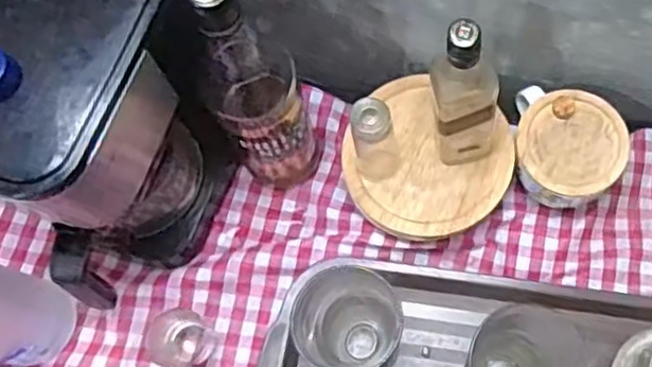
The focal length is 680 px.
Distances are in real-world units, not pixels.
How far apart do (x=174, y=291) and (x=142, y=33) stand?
10.67 inches

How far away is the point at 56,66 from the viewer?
0.437m

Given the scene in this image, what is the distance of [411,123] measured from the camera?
616 mm

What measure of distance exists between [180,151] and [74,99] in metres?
0.192

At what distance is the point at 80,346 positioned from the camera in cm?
63.8

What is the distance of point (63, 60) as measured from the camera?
43.8 cm

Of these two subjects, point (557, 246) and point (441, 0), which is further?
point (557, 246)

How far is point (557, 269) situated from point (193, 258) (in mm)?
334

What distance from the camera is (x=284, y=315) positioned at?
61.0cm

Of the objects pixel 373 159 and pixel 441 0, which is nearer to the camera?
pixel 441 0

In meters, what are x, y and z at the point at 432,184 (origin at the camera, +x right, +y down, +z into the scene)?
(0.096, 0.000, 0.606)

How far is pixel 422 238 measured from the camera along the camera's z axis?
0.618 m

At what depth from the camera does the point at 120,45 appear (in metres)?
0.445

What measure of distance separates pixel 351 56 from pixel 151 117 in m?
0.255

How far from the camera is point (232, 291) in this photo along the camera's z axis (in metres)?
0.643

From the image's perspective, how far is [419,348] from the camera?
60.9cm

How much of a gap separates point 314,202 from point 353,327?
5.02 inches

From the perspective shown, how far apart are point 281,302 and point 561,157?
280mm

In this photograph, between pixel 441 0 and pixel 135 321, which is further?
pixel 135 321

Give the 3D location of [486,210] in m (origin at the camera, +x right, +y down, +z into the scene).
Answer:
(0.140, 0.024, 0.584)

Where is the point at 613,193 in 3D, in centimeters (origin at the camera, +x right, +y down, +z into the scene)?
(27.3, 1.0, 61.8)
